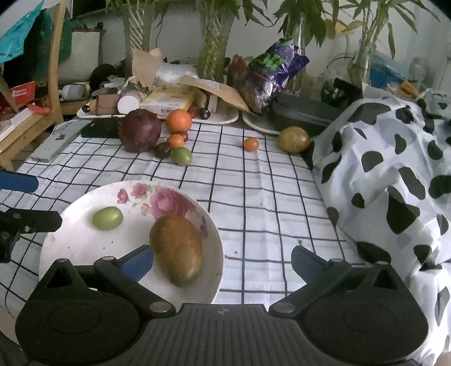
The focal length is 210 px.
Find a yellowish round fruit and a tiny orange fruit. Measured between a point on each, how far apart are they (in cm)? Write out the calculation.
Yellowish round fruit: at (294, 139), depth ≈ 37.5 cm
Tiny orange fruit: at (251, 144), depth ≈ 38.2 cm
Difference in the image plane ≈ 8.3 cm
Depth difference = 38.2 - 37.5 = 0.7 cm
Straight-line distance = √(difference in the image plane² + depth difference²) = √(8.3² + 0.7²) = 8.3 cm
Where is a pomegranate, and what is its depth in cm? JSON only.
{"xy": [140, 130], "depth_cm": 30.9}
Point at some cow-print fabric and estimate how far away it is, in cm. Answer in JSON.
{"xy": [395, 169], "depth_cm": 27.3}
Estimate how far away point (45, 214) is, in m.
0.119
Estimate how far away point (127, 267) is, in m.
0.093
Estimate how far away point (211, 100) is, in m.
0.468
